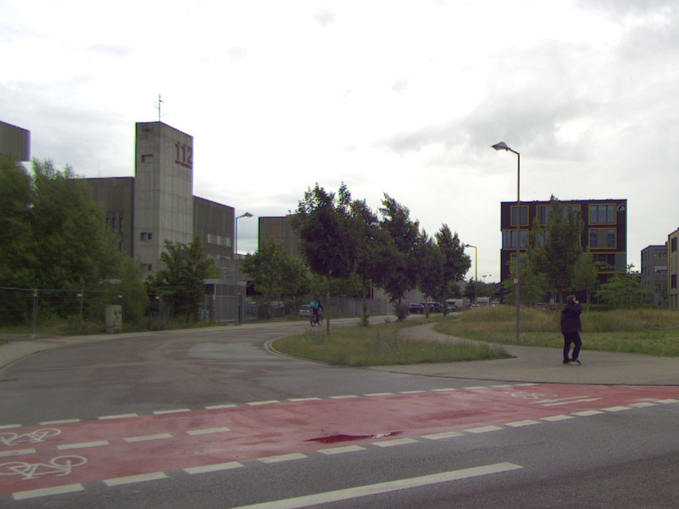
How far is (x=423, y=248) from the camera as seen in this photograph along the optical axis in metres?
48.6

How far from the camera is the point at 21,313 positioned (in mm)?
34323

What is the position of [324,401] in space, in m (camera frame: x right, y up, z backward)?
(-0.20, -2.16, -9.95)

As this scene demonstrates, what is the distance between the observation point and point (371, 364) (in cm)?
1615

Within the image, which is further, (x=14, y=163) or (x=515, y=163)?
(x=14, y=163)

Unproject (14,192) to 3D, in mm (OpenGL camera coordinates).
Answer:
(-16080, 2887, -35195)

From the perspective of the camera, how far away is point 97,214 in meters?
37.0

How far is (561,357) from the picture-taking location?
16189 mm

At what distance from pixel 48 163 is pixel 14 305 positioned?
27.6ft

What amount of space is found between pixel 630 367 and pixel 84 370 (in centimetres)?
1218

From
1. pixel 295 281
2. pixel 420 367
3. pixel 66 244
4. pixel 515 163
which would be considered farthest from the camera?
pixel 295 281

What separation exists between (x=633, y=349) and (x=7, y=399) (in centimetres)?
1597

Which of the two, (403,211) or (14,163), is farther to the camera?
(403,211)

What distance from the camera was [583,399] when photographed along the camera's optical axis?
9.48 metres

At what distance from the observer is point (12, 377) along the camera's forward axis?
13.9 meters

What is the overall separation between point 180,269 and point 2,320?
1147cm

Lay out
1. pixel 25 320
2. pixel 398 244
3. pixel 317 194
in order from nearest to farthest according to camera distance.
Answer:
pixel 317 194, pixel 25 320, pixel 398 244

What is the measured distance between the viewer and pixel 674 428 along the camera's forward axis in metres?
7.31

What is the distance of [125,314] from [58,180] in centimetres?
740

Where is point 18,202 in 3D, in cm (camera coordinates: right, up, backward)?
(-1534, 233, -3403)

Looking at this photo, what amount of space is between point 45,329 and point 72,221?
714cm

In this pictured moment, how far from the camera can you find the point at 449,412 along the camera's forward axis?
8.69 metres

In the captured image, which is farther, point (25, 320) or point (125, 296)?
point (125, 296)
